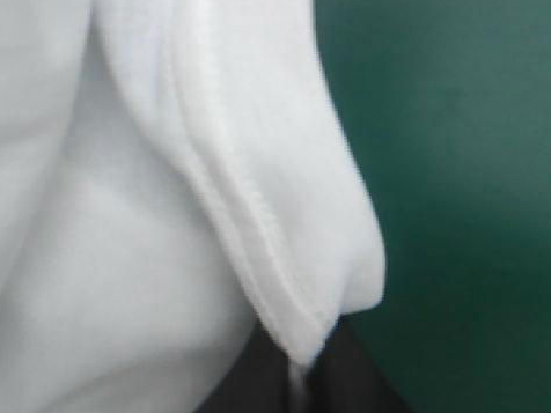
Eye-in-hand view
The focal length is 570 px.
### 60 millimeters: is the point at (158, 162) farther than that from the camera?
Yes

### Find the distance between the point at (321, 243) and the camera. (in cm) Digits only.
10.7

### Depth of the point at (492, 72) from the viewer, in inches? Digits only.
4.0

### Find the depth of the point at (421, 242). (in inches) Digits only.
4.5

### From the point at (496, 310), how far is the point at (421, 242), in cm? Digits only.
2.2

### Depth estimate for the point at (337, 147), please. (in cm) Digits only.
10.8

